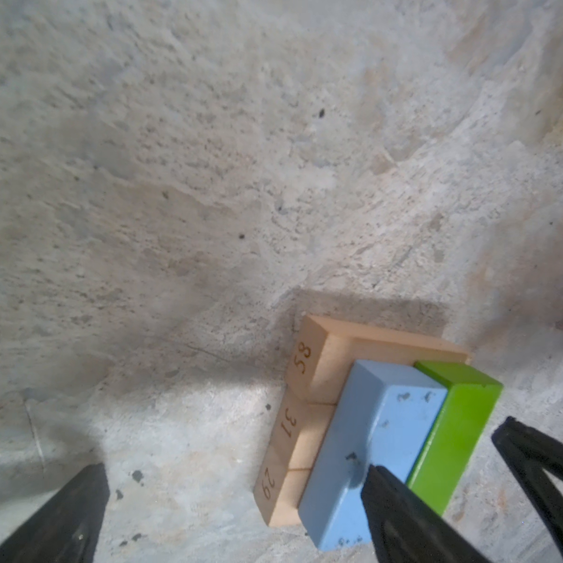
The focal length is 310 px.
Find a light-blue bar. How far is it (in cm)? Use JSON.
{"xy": [372, 448], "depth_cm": 9.7}
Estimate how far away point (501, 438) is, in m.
0.130
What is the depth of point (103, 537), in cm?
10.9
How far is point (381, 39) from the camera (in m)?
0.089
